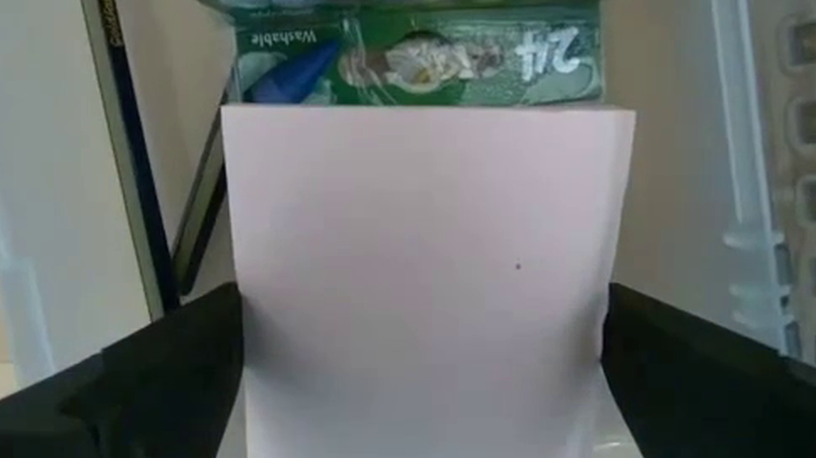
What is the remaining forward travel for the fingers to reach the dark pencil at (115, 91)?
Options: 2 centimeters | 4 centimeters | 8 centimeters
2 centimeters
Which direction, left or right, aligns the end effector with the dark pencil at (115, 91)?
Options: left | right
left
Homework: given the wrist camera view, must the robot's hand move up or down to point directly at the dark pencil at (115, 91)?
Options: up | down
up
